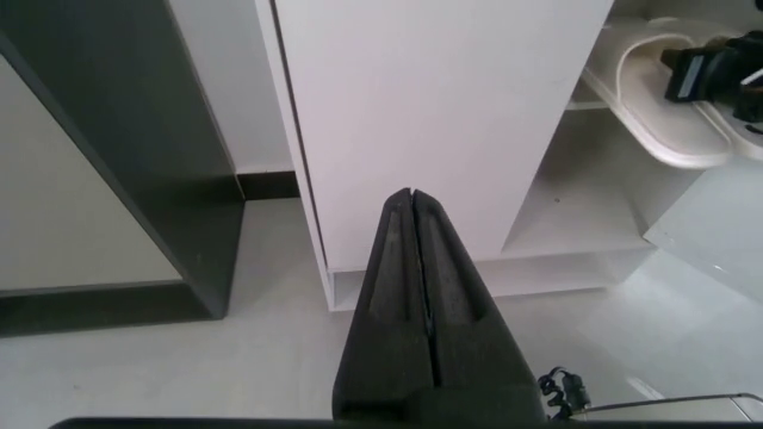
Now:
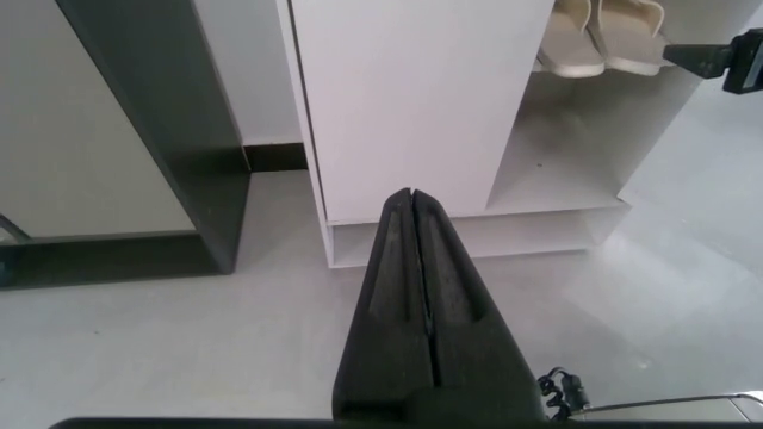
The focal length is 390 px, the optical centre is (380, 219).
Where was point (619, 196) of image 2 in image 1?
[645, 236]
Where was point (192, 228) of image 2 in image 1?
[178, 277]
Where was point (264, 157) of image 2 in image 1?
[258, 185]
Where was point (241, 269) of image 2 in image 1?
[234, 313]
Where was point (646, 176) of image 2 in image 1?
[678, 219]
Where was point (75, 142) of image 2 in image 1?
[39, 196]
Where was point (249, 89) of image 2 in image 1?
[242, 116]
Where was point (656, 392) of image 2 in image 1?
out of view
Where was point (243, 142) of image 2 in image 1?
[236, 170]
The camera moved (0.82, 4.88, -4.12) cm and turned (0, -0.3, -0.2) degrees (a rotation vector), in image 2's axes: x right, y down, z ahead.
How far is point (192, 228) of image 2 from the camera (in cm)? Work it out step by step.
In image 1: (178, 277)
Lens distortion: small
Without the rotation = (178, 277) rotated by (0, 0.3, 0.2) degrees = (180, 276)
Shift in y = 276 - 228 = 48 px
Pixels from centre = 276 - 219 = 57 px
Depth = (focal length · move down - pixels from centre · move ahead) / shift = (390 · 4.88 - 57 · (-4.12)) / 48 = (1903.2 - (-234.84)) / 48 = 2138.04 / 48 = 44.5 cm
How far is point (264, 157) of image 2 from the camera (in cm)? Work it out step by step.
In image 1: (258, 185)
Lens distortion: small
Without the rotation = (258, 185) rotated by (0, 0.3, 0.2) degrees = (260, 185)
Shift in y = 185 - 157 = 28 px
Pixels from centre = 185 - 219 = -34 px
Depth = (focal length · move down - pixels from centre · move ahead) / shift = (390 · 4.88 - (-34) · (-4.12)) / 28 = (1903.2 - 140.08) / 28 = 1763.12 / 28 = 63.0 cm
